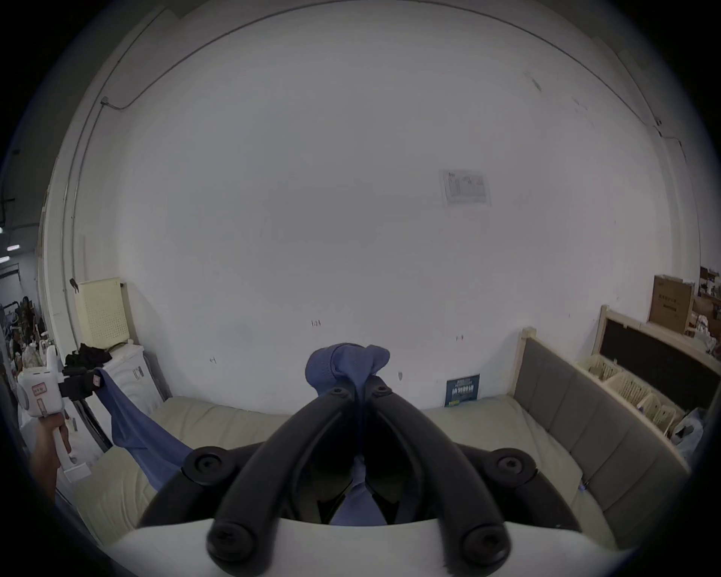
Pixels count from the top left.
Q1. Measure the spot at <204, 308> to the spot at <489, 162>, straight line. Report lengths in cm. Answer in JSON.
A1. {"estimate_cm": 152}

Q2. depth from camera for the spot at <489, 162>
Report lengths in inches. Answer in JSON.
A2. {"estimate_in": 28}

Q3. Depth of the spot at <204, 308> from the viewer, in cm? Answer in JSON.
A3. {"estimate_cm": 89}

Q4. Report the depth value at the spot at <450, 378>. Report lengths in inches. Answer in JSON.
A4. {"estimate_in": 35}

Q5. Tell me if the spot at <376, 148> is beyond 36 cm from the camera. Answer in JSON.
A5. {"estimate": true}

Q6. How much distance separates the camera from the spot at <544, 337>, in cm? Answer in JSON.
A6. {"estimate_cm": 82}

